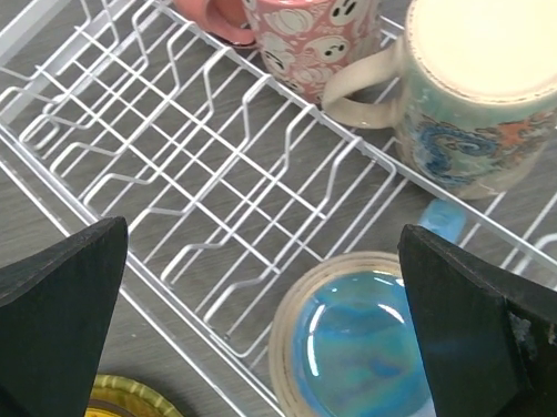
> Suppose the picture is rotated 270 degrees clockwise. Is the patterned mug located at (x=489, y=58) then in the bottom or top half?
top
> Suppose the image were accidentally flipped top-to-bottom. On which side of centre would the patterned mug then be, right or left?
right
